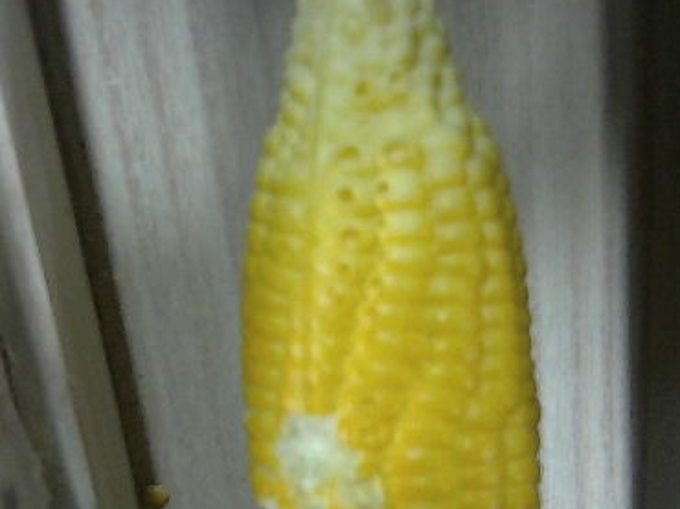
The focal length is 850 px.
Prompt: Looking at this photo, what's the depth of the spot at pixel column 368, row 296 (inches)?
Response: roughly 4.5 inches

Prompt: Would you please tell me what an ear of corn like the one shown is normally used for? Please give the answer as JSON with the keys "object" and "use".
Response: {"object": "ear of corn", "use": "cooked and eaten as food"}

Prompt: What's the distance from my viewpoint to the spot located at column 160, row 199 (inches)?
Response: roughly 6.8 inches

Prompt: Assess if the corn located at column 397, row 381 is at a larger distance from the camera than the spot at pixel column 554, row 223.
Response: no

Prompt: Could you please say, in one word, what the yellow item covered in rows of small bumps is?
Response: Corn

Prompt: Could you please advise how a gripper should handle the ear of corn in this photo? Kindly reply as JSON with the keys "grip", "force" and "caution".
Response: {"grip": "close the fingers across the narrower width of the ear, on opposite sides", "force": "gentle but firm", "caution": "avoid squeezing hard, in case it is real and the kernels get crushed"}

